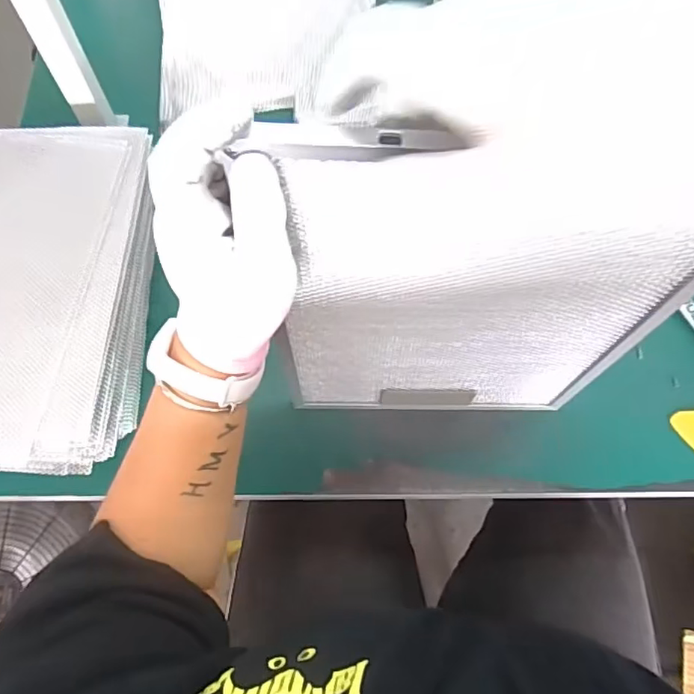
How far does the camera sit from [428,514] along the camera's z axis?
1.24 metres

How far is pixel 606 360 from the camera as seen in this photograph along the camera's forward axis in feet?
1.43

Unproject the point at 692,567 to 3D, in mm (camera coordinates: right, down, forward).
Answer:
(740, 477, 1205)

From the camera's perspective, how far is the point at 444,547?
118.0 centimetres

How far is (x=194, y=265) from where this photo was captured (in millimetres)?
282

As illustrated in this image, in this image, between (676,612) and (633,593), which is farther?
(676,612)

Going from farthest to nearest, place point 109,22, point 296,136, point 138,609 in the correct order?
point 109,22 → point 138,609 → point 296,136

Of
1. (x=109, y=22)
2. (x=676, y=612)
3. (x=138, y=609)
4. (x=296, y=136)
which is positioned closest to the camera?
(x=296, y=136)

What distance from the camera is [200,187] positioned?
250 millimetres

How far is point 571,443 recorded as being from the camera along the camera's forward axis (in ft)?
1.80

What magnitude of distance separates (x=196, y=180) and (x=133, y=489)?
21.0cm

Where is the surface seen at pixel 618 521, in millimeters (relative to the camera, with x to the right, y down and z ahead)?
(340, 221, 706)

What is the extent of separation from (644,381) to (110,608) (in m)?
0.52

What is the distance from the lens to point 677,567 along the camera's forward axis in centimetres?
122.8

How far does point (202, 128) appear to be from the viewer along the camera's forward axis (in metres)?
0.23

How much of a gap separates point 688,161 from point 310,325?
24.1 centimetres

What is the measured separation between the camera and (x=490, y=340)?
429mm

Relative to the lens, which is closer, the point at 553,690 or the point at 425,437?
the point at 553,690

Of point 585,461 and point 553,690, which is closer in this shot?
point 553,690

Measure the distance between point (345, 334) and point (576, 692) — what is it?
0.851ft

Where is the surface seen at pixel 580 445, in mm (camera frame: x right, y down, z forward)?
(226, 96, 548)

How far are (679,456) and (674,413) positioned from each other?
0.05 m

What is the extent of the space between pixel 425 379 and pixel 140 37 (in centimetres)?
73.7
